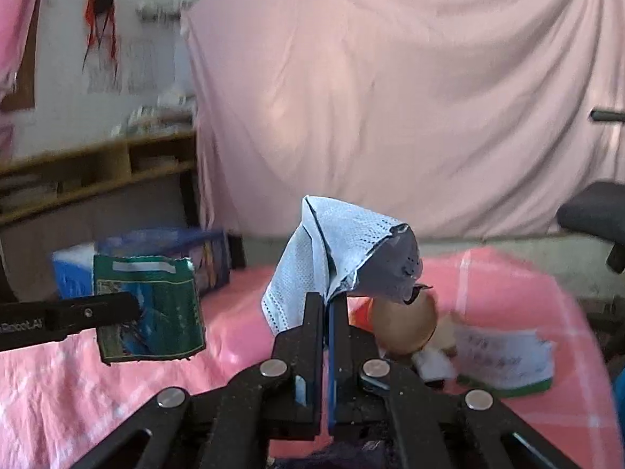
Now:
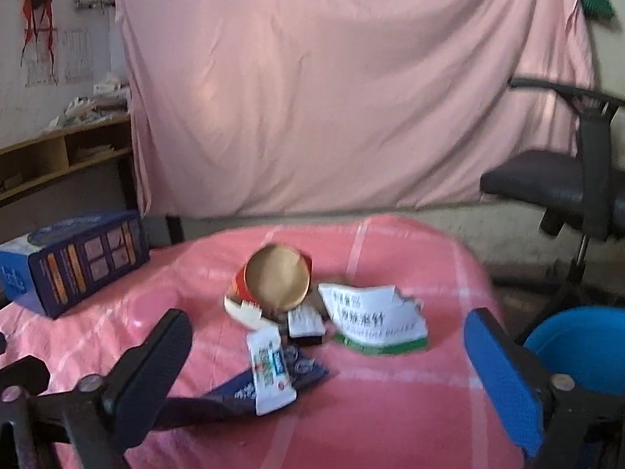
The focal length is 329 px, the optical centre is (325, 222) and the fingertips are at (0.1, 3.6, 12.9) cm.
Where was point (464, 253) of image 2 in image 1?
[564, 292]
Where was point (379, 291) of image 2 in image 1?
[519, 334]
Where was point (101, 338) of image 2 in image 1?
[184, 370]
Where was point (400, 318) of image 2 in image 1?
[534, 362]
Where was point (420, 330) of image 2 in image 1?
[548, 373]
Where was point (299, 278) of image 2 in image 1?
[423, 315]
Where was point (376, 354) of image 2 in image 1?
[506, 397]
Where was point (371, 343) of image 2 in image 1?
[503, 386]
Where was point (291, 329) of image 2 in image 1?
[421, 371]
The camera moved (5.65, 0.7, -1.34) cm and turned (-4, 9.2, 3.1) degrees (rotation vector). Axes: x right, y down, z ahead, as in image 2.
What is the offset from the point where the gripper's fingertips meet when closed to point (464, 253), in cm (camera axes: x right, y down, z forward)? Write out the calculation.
Same point in image 1: (564, 292)
Lens distortion: too large to triangulate
Estimated depth ≈ 32.6 cm
Right of the camera ≈ 14.9 cm
Down from the camera ≈ 3.3 cm
Offset = (right, down, depth) - fingertips = (14.9, 3.3, 32.6) - (0.1, 3.6, 12.9) = (14.8, -0.3, 19.7) cm
Is that point where the fingertips would close? no
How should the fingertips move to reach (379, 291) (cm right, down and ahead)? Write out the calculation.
Same point in image 1: (519, 334)
Lens distortion: too large to triangulate
Estimated depth ≈ 19.2 cm
Right of the camera = (x - centre x) * depth / focal length = (379 - 325) * 19.2 / 329 = 3.2 cm
Down from the camera = (y - centre y) * depth / focal length = (291 - 222) * 19.2 / 329 = 4.0 cm
Offset = (right, down, depth) - fingertips = (3.2, 4.0, 19.2) - (0.1, 3.6, 12.9) = (3.1, 0.4, 6.3) cm
Is that point where the fingertips would close? no
